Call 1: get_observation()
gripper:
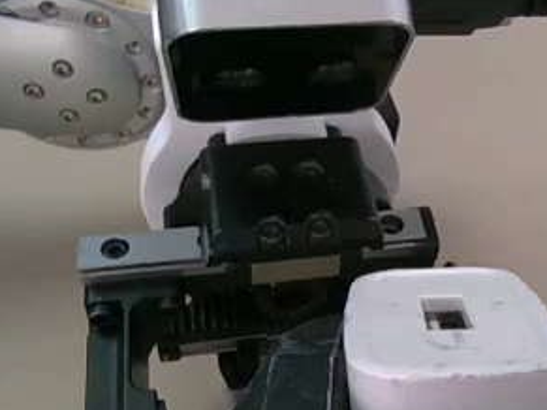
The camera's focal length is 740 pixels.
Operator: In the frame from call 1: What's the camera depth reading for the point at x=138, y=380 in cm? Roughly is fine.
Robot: Approx. 15cm.
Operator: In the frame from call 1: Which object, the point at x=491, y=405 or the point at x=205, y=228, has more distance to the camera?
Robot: The point at x=205, y=228.
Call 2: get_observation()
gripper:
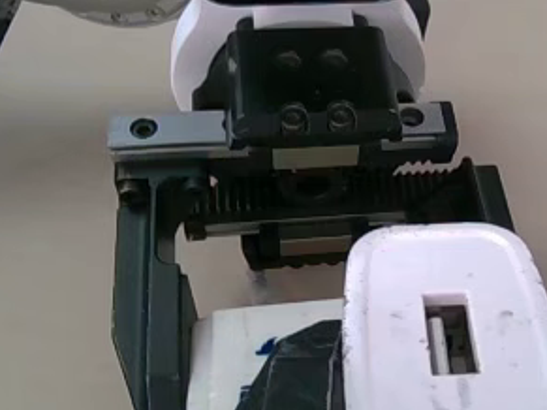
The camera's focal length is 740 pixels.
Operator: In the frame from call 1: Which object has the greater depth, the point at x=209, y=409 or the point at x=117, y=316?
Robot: The point at x=209, y=409.
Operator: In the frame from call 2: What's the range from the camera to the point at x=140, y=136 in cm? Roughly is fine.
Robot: Approx. 17cm.
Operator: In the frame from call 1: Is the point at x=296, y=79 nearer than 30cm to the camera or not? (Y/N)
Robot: Y.
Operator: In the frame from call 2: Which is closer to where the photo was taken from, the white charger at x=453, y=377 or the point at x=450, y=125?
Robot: The white charger at x=453, y=377.
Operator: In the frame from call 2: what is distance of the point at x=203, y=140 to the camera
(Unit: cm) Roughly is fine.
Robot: Approx. 17cm.
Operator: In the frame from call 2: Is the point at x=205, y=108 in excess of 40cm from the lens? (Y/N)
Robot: N.
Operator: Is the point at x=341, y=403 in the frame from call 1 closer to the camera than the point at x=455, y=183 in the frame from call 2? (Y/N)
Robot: Y.
